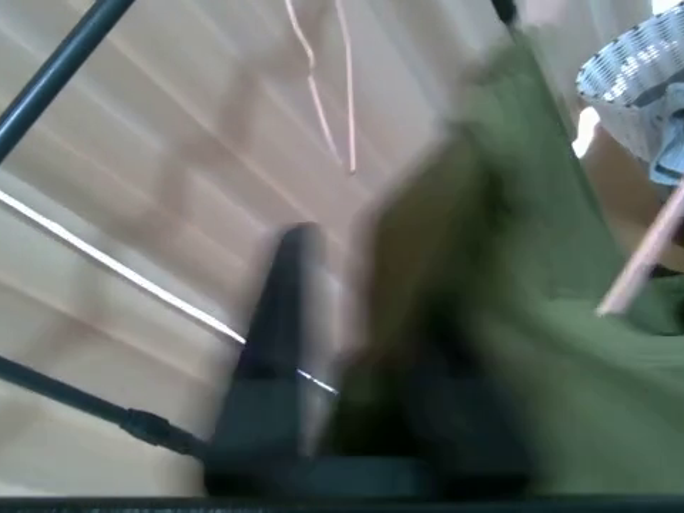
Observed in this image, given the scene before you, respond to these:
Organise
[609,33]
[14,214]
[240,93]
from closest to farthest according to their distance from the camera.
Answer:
[14,214] < [240,93] < [609,33]

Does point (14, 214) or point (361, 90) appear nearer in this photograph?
point (14, 214)

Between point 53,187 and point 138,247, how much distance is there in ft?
0.497

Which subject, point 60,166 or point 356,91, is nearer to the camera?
point 60,166

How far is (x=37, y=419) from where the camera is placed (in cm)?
71.2

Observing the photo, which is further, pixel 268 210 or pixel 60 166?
pixel 268 210

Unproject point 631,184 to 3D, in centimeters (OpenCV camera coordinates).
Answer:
(70.3, -17.6, 119.3)

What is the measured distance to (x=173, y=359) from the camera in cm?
82.9

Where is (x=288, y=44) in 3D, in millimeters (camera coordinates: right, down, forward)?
(-91, -352, 765)

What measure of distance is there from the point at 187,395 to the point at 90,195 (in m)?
0.424

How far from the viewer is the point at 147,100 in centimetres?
66.0

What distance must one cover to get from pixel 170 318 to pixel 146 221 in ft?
0.589

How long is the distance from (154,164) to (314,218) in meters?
0.322

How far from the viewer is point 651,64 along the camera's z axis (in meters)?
0.908

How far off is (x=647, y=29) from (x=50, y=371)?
1182 millimetres

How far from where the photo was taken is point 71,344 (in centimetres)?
70.6

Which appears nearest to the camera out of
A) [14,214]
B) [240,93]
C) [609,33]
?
[14,214]

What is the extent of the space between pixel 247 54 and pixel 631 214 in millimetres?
967

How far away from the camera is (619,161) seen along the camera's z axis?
4.064ft

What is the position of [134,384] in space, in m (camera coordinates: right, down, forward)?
(-0.368, 0.226, 0.791)

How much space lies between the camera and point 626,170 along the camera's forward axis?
1.219 metres

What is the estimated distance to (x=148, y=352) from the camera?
2.608 feet

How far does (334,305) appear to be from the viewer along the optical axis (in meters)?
1.011
